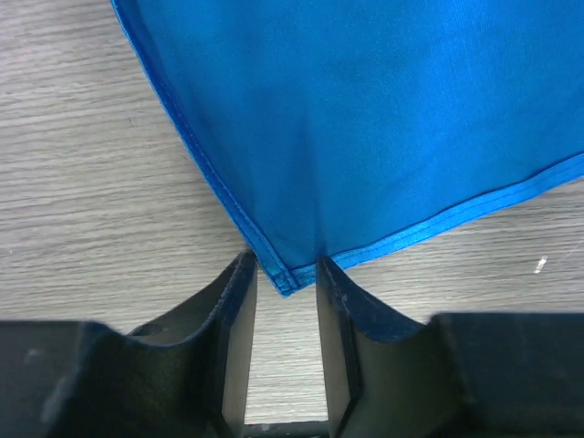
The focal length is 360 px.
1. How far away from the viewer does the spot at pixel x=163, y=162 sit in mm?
134 mm
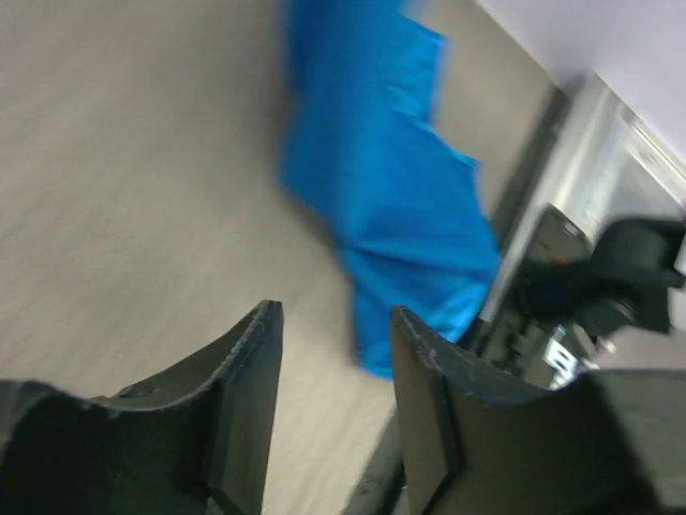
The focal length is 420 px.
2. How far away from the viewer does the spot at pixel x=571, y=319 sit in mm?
374 mm
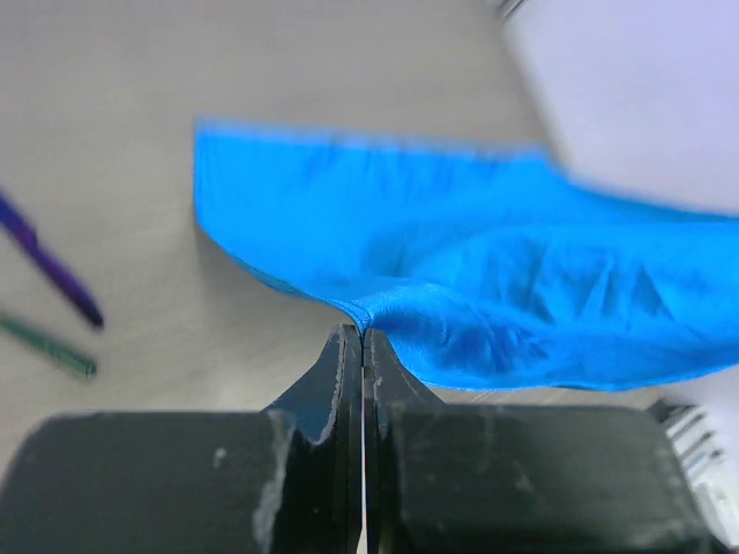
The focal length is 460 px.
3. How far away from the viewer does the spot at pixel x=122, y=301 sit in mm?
409 mm
